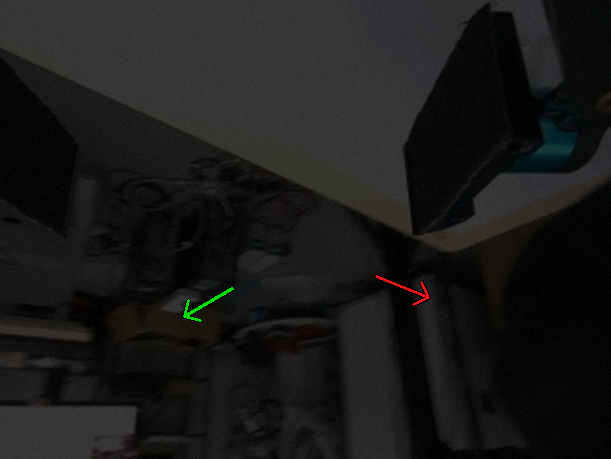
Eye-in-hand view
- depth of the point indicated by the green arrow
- 2.56 m
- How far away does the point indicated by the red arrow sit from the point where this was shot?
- 2.20 m
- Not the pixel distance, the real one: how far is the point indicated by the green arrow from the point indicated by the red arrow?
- 1.46 m
